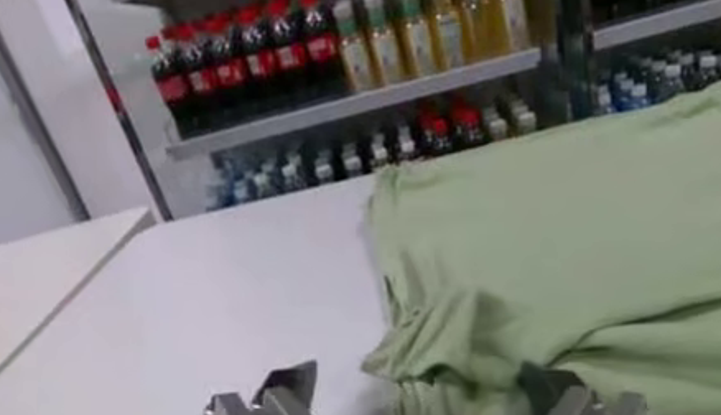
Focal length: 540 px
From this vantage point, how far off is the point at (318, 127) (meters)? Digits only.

1.527

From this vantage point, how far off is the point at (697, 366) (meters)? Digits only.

0.207

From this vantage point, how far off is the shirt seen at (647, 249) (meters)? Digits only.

0.283

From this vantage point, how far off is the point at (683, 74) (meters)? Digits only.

1.241

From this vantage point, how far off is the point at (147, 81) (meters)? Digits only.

1.350

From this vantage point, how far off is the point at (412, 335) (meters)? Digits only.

0.261

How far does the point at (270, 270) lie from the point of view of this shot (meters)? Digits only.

0.373

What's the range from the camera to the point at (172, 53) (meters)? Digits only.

1.263

